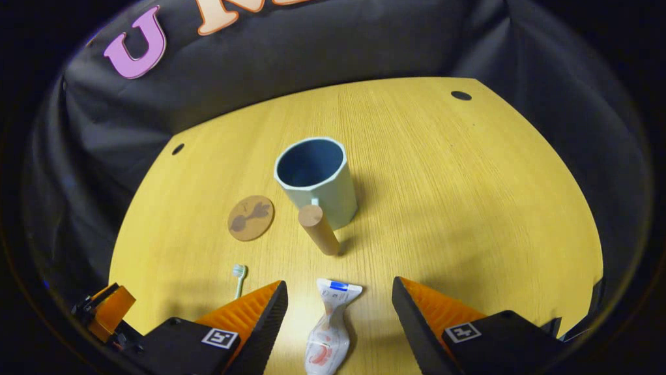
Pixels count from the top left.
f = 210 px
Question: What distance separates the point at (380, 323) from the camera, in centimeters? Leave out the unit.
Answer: 17.0

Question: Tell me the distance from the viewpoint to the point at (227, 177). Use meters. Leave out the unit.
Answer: 0.368

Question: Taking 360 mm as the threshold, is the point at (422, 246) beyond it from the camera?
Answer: No.

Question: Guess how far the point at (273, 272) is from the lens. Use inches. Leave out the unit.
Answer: 9.3

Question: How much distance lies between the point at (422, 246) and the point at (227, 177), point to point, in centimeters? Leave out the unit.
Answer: 35.9

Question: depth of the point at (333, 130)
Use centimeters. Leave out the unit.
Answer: 38.5

